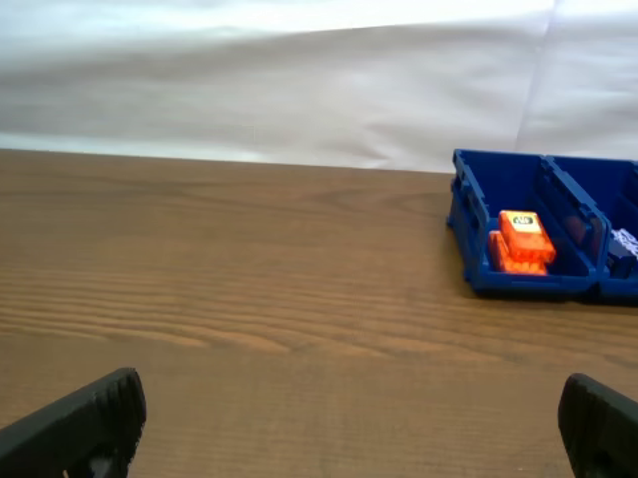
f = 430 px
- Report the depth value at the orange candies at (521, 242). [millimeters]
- 378 mm.
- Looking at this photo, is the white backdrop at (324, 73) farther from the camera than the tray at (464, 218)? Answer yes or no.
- Yes.
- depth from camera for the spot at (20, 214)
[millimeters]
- 489 mm.
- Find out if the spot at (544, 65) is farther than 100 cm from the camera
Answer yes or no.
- No.
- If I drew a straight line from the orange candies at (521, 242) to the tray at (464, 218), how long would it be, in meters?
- 0.059 m.
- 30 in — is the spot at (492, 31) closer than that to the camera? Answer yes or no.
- Yes.
